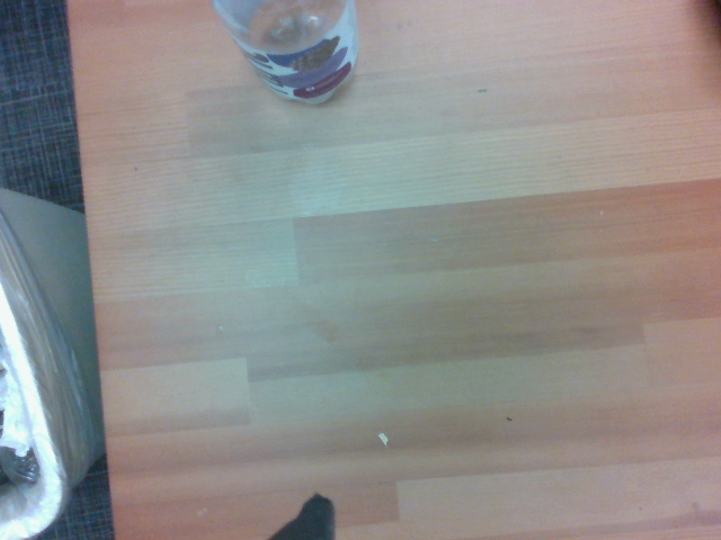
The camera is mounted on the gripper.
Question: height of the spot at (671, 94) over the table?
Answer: 0.0 cm.

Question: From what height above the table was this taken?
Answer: 43.8 cm.

